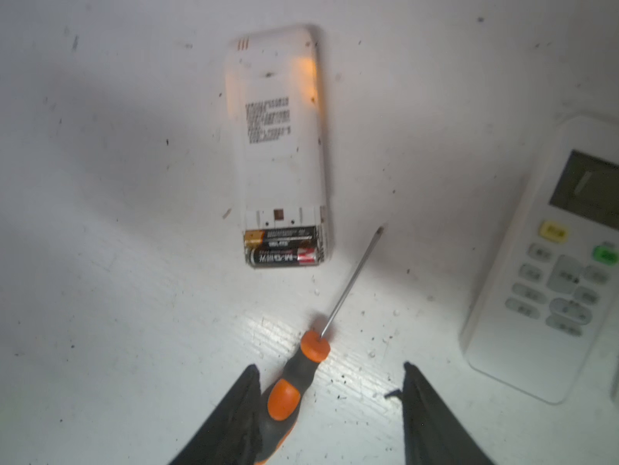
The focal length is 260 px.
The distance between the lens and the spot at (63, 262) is 207 mm.
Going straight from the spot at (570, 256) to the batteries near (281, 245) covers 148 mm.
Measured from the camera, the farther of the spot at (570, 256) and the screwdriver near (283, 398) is the screwdriver near (283, 398).
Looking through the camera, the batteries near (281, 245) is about 155 mm away.
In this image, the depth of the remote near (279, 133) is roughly 145 mm.
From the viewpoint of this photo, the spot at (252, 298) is 174 mm away.
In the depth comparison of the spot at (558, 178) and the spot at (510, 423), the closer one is the spot at (558, 178).
